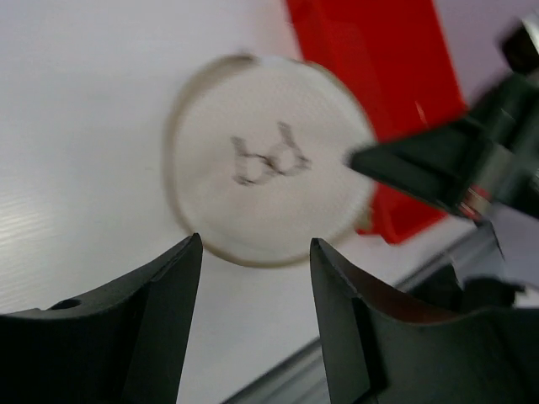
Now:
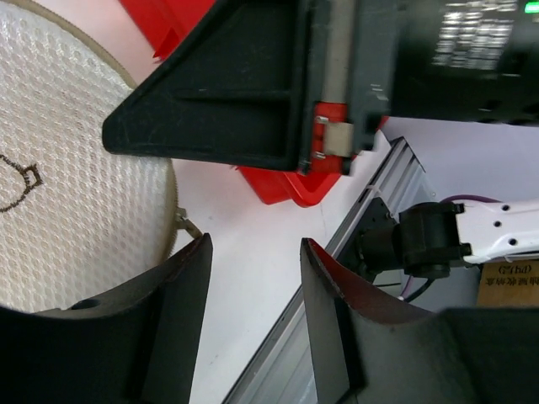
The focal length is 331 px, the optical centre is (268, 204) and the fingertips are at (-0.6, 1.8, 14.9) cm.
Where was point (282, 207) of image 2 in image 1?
[369, 241]
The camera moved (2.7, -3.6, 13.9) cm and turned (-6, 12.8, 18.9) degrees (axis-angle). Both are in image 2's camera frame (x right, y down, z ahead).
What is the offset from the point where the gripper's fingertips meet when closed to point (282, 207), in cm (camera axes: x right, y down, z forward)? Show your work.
Match in image 1: (369, 241)
Lens distortion: small
Corrected for the turn = (369, 241) rotated by (6, -12.8, -18.9) degrees = (294, 185)
Disparity in y = 185 - 207 = -22 px
Pixels from centre = 185 - 204 = -19 px
Depth = (focal length * move down - pixels from centre * move ahead) / disparity = (331 * (-3.6) - (-19) * 13.9) / (-22) = (-1191.6 - (-264.1)) / (-22) = -927.5 / (-22) = 42.2 cm
Right of the camera = (x - centre x) * depth / focal length = (282 - 268) * 42.2 / 331 = 1.8 cm
Down from the camera = (y - centre y) * depth / focal length = (207 - 204) * 42.2 / 331 = 0.4 cm
Offset = (right, down, depth) - fingertips = (1.8, 0.4, 42.2) - (-0.6, 1.8, 14.9) = (2.4, -1.4, 27.3) cm
Would the fingertips close on that exact spot? no
